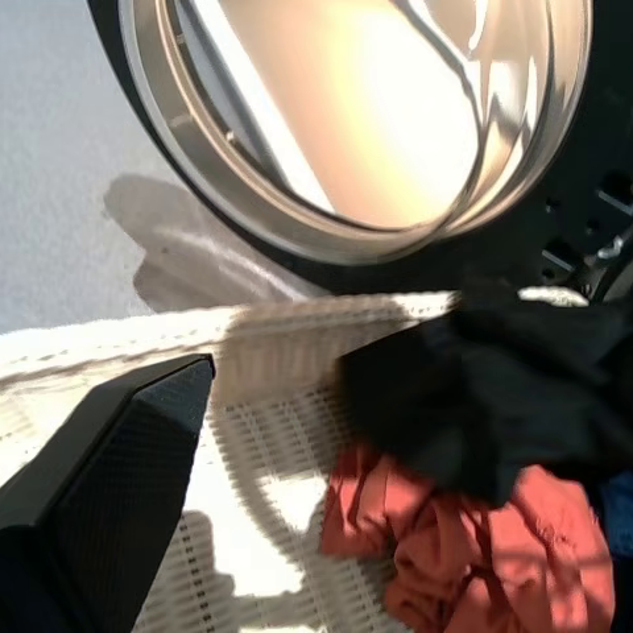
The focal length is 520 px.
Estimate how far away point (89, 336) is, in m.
0.203
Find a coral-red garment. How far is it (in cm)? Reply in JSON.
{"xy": [525, 566], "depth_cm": 24.6}
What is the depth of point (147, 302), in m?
0.633
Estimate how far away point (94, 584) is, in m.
0.067
